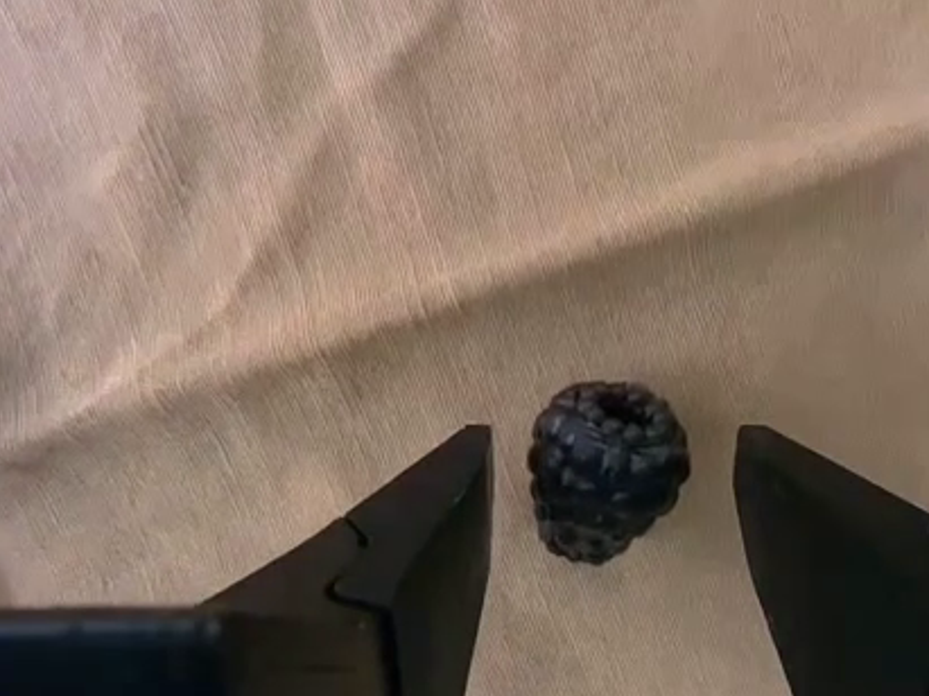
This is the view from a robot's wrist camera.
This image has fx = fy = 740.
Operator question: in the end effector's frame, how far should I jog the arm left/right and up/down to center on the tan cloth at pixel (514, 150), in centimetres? 1.7 centimetres to the left / 4.4 centimetres up
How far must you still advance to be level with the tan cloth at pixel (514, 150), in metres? 0.017 metres
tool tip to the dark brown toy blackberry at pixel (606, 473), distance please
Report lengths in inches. 0.4 inches
